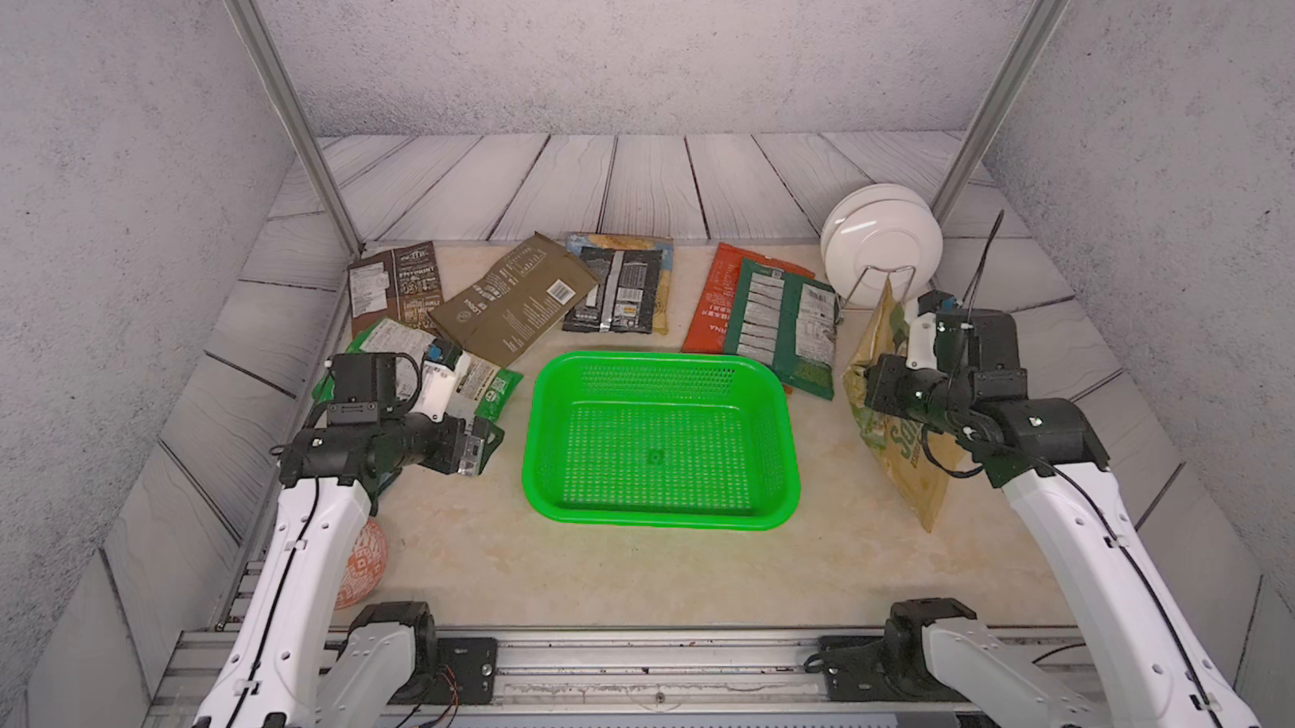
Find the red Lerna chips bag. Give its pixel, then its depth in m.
(708, 331), 1.077 m
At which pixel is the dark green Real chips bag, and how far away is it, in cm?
(784, 318), 108.4 cm
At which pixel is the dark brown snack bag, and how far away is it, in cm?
(391, 282), 114.9 cm
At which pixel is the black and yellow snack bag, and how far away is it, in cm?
(633, 271), 112.5 cm
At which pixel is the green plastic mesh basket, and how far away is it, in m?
(664, 439), 0.950 m
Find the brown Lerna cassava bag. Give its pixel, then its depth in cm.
(500, 312), 108.8 cm
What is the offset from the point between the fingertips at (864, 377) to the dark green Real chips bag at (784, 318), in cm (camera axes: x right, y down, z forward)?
-0.5, -5.8, 32.3
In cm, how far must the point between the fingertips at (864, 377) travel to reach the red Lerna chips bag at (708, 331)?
34.9
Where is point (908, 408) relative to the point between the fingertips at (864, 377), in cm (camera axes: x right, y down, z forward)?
-0.8, 1.4, -12.6
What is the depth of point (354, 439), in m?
0.54
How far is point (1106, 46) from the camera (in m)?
0.81
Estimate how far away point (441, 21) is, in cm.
92.6
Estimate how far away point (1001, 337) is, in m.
0.54
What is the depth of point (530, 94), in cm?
101.9
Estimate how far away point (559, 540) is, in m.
0.86
